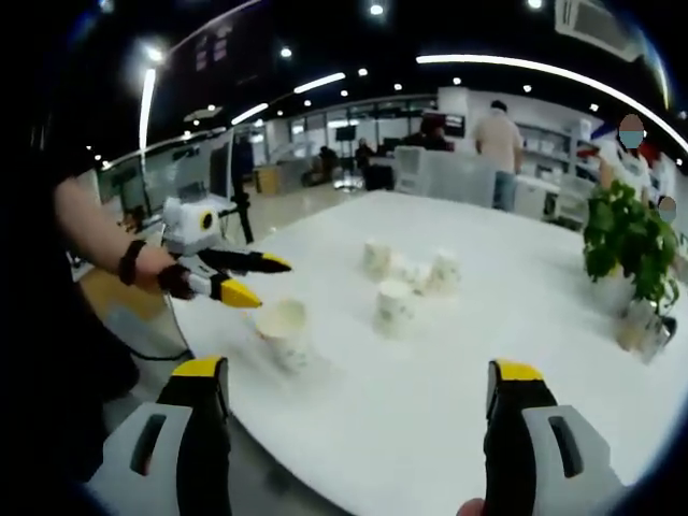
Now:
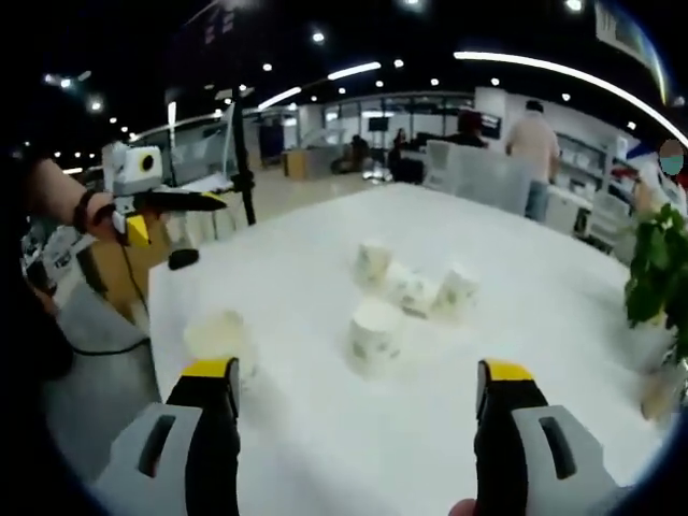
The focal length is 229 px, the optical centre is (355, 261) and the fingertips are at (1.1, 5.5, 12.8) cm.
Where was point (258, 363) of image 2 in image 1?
[310, 340]
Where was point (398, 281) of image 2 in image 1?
[400, 268]
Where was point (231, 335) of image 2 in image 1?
[295, 317]
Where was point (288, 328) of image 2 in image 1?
[320, 314]
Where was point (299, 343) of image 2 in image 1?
[333, 322]
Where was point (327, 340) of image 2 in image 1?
[353, 316]
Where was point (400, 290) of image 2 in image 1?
[403, 275]
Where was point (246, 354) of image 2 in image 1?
[304, 333]
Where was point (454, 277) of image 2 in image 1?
[440, 259]
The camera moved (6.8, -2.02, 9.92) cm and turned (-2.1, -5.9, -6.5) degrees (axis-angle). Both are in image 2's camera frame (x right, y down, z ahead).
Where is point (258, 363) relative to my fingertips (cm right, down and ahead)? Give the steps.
Same point in image 1: (310, 340)
Lens distortion: too large to triangulate
Depth ≈ 25.8 cm
Right of the camera ≈ -12.7 cm
Down from the camera ≈ 13.3 cm
From the fingertips = (right, down, depth) - fingertips = (-12.7, 13.3, 25.8) - (1.1, 5.5, 12.8) = (-13.8, 7.8, 13.0) cm
Would closing now pinch that exact spot? no
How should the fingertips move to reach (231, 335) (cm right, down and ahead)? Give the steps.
Same point in image 1: (295, 317)
Lens distortion: too large to triangulate
Depth ≈ 18.5 cm
Right of the camera ≈ -11.7 cm
Down from the camera ≈ 7.0 cm
From the fingertips = (right, down, depth) - fingertips = (-11.7, 7.0, 18.5) - (1.1, 5.5, 12.8) = (-12.8, 1.5, 5.7) cm
Would closing now pinch that exact spot? no
